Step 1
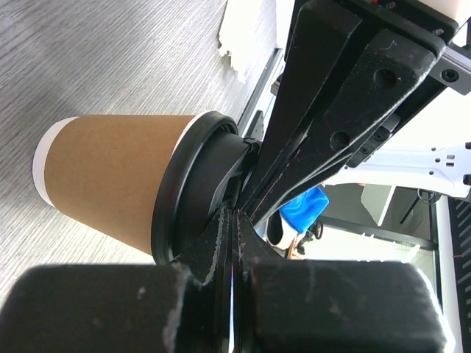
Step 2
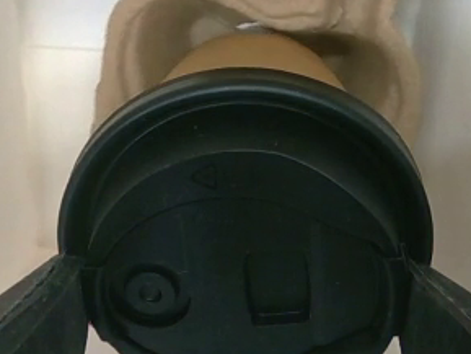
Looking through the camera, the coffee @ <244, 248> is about 13.7 centimeters away.
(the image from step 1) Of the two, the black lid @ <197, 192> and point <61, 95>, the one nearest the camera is the black lid @ <197, 192>.
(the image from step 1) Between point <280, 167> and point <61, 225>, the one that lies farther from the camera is point <61, 225>.
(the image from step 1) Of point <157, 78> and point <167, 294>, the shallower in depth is point <167, 294>.
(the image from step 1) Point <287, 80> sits 12.8 centimeters from the camera.
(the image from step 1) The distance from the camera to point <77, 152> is 14.5 centimeters.
